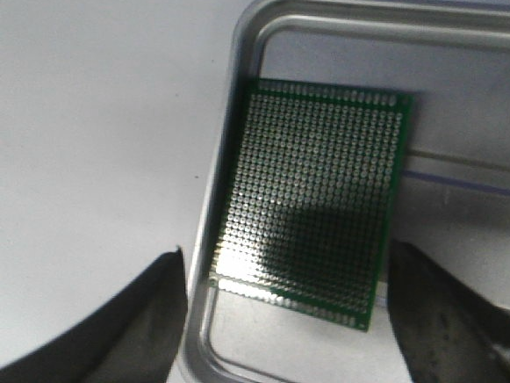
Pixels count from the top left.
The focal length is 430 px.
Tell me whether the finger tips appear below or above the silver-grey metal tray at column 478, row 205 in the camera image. The finger tips appear below the silver-grey metal tray at column 478, row 205 in the camera image.
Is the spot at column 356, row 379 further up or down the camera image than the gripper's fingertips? The spot at column 356, row 379 is further down in the camera image.
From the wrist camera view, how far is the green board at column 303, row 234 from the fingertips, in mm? 42 mm.
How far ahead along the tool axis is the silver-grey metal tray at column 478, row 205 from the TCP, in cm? 3.2 cm ahead.
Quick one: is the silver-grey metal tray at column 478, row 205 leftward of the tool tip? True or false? False.
